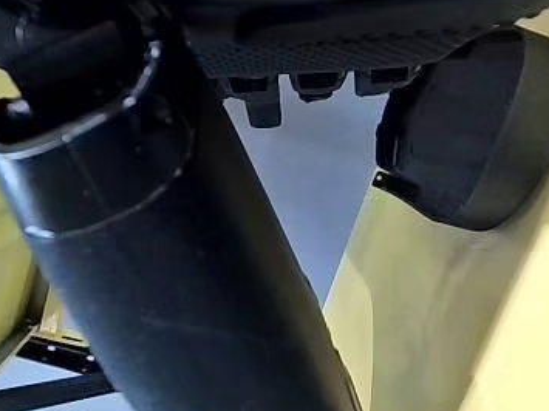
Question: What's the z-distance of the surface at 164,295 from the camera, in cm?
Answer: about 6.6 cm

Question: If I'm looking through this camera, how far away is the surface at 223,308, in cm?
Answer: about 7.0 cm

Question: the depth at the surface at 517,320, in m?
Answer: about 0.281 m

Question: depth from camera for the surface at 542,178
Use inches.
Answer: about 11.3 in

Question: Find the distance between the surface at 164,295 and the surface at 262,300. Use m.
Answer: about 0.015 m

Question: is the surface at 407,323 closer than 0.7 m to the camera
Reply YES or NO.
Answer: YES

